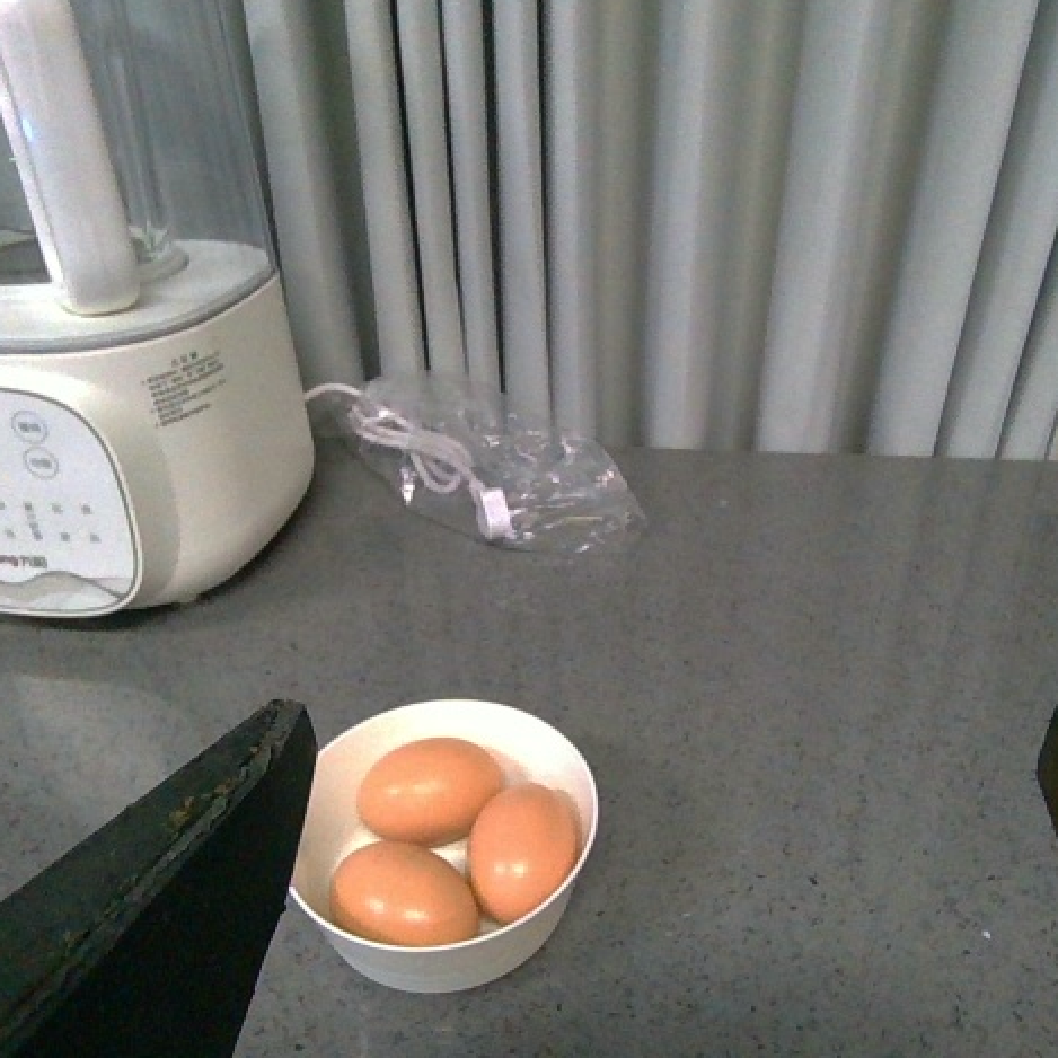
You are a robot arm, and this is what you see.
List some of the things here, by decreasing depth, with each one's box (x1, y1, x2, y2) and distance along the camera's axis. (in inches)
1. clear plastic bag: [347, 372, 645, 553]; 26.1 in
2. white bowl: [291, 699, 598, 993]; 15.2 in
3. brown egg: [356, 738, 505, 846]; 14.1 in
4. brown egg: [467, 783, 580, 925]; 13.0 in
5. brown egg: [329, 841, 480, 947]; 12.3 in

